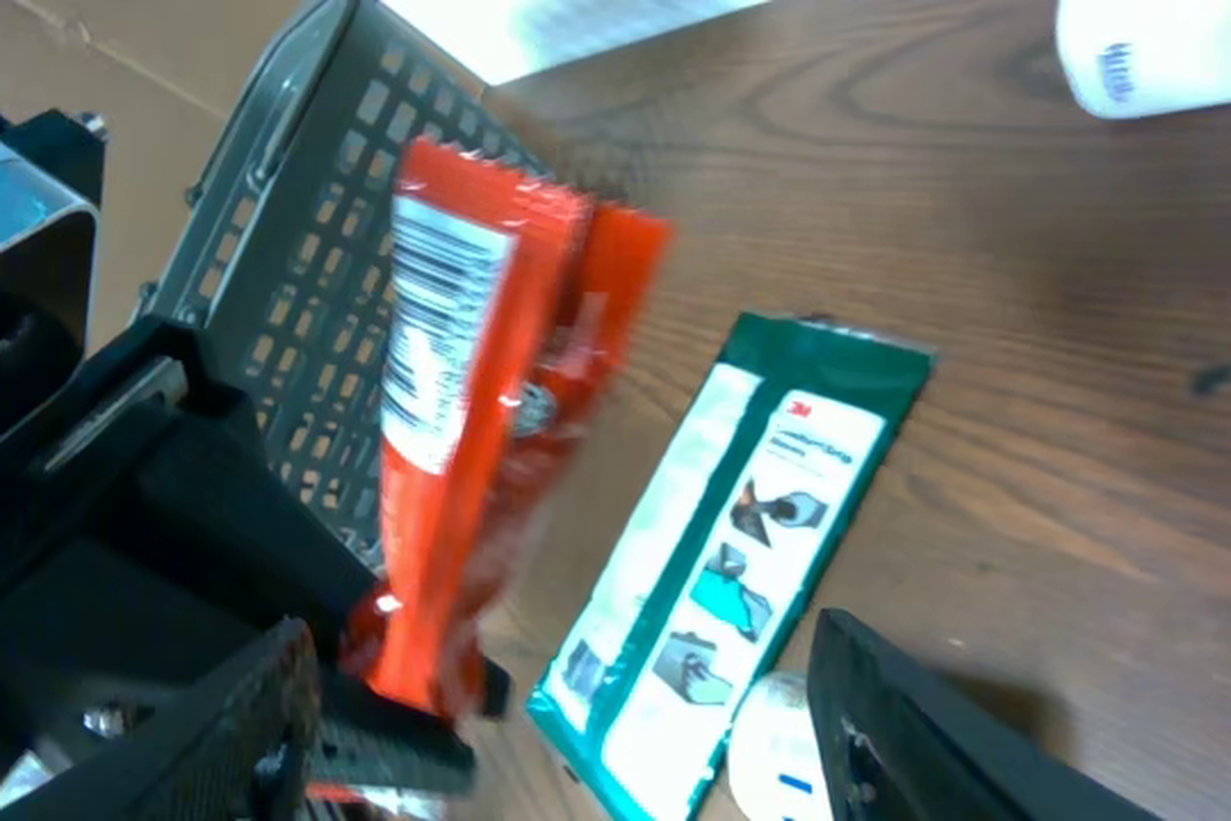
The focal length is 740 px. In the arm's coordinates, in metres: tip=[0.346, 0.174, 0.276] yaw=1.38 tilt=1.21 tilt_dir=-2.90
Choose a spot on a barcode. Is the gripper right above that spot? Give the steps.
Barcode: pixel (452, 254)
Spot straight below the gripper: (1165, 816)
Error right in the picture ≈ 0.015 m (measured parallel to the ground, though from here the point appears left of the landing spot)
Error up in the picture ≈ 0.045 m
Picture right, in the arm's axes = (cos(yaw), sin(yaw)) = (cos(1.38), sin(1.38)) = (0.190, 0.982)
Picture up, in the arm's axes = (-sin(yaw), cos(yaw)) = (-0.982, 0.190)
Move = error right × picture right + error up × picture up = 0.015 × (0.190, 0.982) + 0.045 × (-0.982, 0.190) = (-0.041, 0.023) m
Target = tip + move = (0.346, 0.174) + (-0.041, 0.023) = (0.305, 0.197) m
Length of the move = √((-0.041)² + 0.023²) = 0.047 m
Lined up (within 0.02 m)? 0.047 ≥ 0.02, so no
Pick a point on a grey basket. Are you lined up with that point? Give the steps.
Grey basket: pixel (274, 277)
Spot straight below the gripper: (1165, 816)
Error right in the picture ≈ -0.288 m
Error up in the picture ≈ 0.292 m
Picture right, in the arm's axes = (cos(yaw), sin(yaw)) = (cos(1.38), sin(1.38)) = (0.190, 0.982)
Picture up, in the arm's axes = (-sin(yaw), cos(yaw)) = (-0.982, 0.190)
Move = error right × picture right + error up × picture up = -0.288 × (0.190, 0.982) + 0.292 × (-0.982, 0.190) = (-0.341, -0.227) m
Target = tip + move = (0.346, 0.174) + (-0.341, -0.227) = (0.005, -0.053) m
Length of the move = √((-0.341)² + (-0.227)²) = 0.410 m
Lined up (within 0.02 m)? 0.410 ≥ 0.02, so no
